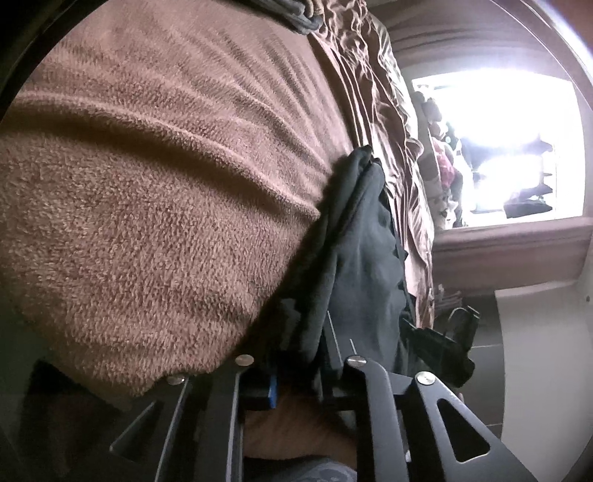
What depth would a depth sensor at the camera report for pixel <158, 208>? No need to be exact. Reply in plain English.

Pixel <158, 208> sits about 63 millimeters away.

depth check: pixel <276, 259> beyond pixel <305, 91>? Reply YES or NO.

NO.

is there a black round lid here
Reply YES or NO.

NO.

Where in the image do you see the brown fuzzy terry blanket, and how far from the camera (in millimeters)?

<148, 193>, 59 millimeters

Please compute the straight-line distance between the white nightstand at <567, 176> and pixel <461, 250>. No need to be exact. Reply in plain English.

I'd need a view that shows the white nightstand, and this one doesn't.

